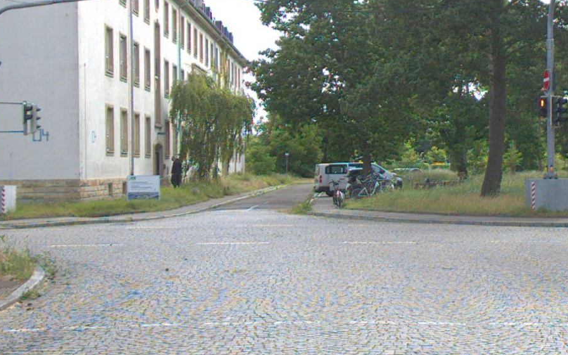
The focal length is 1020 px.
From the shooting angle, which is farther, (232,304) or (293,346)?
(232,304)

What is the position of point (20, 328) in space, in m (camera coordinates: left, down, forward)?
(2.57, 1.41, 10.36)

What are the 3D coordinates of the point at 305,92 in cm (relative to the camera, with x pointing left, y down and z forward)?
(-107, -398, 5056)

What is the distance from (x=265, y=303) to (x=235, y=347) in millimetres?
2683

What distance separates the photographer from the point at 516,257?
17.2m

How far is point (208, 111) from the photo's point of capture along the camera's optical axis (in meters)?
61.4

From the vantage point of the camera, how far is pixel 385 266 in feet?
51.7

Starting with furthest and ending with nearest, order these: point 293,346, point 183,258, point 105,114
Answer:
point 105,114 > point 183,258 > point 293,346

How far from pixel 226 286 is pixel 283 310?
2480 millimetres

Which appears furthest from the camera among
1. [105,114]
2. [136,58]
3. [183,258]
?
[136,58]

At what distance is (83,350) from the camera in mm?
8930

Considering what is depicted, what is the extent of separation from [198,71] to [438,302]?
6458 cm

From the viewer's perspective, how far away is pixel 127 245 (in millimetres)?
21346

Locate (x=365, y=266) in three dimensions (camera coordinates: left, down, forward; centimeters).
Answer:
(-126, 131, 1575)

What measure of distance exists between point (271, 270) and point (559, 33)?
20218 millimetres

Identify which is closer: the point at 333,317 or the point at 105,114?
the point at 333,317

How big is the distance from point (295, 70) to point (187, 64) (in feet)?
70.2

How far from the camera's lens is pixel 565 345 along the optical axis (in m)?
8.62

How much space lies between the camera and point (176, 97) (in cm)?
6104

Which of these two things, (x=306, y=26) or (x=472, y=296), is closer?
(x=472, y=296)

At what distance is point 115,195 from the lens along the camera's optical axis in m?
48.6

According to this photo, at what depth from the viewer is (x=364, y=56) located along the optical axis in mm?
48390

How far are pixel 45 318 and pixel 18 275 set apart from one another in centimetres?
324
